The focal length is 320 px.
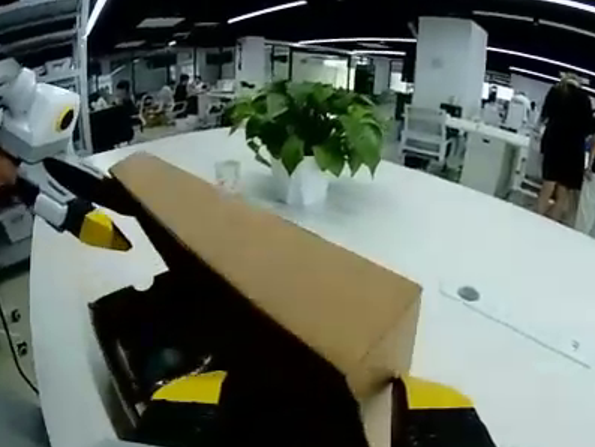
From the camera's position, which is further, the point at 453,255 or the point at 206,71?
the point at 206,71

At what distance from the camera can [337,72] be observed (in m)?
5.724

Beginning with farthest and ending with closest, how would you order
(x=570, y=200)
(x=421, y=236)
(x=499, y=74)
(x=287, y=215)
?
(x=499, y=74)
(x=570, y=200)
(x=287, y=215)
(x=421, y=236)

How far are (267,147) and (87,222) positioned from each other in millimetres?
514

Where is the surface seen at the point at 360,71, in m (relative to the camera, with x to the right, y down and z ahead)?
(1.194, -2.956, 5.552)

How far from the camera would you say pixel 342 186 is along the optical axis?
908 millimetres

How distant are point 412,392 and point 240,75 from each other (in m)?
6.819

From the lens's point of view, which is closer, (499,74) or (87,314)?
(87,314)

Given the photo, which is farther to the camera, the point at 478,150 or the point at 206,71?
the point at 206,71

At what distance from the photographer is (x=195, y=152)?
4.160ft

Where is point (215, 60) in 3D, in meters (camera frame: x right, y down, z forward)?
(-1.803, -3.509, 6.039)

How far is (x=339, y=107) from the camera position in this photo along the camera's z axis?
651 mm

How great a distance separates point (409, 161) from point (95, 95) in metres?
5.506

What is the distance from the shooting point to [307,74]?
5838mm

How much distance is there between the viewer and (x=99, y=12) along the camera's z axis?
333.2cm

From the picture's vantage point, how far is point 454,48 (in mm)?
4275

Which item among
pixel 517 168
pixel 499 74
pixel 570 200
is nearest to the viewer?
pixel 570 200

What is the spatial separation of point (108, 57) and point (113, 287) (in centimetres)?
671.6

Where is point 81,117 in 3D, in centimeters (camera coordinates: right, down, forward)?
(-136.8, -67.0, 158.3)

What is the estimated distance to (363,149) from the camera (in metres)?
0.668

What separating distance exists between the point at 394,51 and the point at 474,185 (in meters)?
3.846

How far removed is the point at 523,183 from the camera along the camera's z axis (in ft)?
8.094

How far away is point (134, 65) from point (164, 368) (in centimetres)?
687.7
